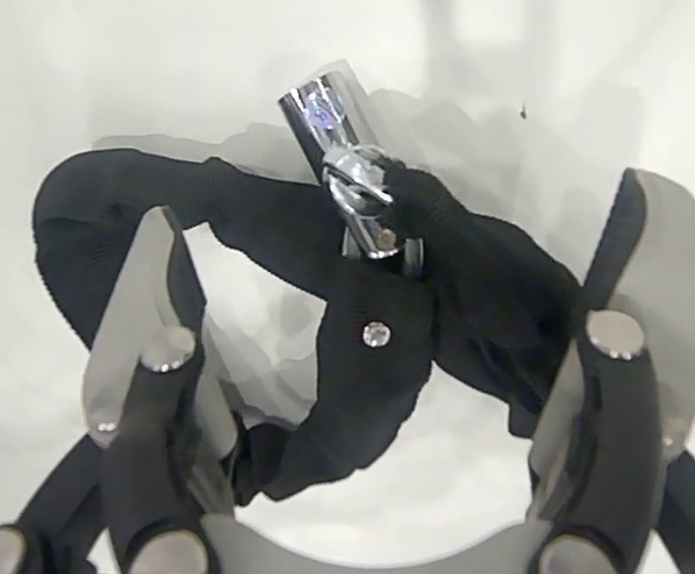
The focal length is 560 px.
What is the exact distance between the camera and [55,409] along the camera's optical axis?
23.5 centimetres

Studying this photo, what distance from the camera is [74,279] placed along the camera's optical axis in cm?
14.9

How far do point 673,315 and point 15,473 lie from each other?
0.925 ft

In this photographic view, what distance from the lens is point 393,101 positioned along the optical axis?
138 mm

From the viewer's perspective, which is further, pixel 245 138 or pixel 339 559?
pixel 339 559

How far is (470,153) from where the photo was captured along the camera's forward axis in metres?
0.142

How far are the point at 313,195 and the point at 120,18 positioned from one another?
0.232ft

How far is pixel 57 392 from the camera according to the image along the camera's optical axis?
0.751 feet

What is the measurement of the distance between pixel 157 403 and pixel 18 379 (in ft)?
0.582

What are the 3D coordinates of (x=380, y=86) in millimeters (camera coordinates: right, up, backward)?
(11, 51, -137)

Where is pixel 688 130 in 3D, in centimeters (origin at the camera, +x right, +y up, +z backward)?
(8.5, 3.8, -12.8)

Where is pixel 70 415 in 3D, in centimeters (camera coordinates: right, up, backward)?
(-11.0, -5.2, -23.6)

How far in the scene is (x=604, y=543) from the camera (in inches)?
2.59

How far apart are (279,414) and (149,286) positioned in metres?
0.109

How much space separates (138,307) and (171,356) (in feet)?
0.057

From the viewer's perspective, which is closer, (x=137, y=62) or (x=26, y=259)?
(x=137, y=62)

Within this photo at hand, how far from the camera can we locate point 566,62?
0.125 meters

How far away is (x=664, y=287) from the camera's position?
8.9 cm

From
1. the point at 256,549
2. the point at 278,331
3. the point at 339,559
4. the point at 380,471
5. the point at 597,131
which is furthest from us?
the point at 339,559

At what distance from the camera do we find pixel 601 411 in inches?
2.97

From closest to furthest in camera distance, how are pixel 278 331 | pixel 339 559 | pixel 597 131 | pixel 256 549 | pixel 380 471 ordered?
pixel 256 549 < pixel 597 131 < pixel 278 331 < pixel 380 471 < pixel 339 559

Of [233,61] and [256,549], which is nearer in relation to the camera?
[256,549]
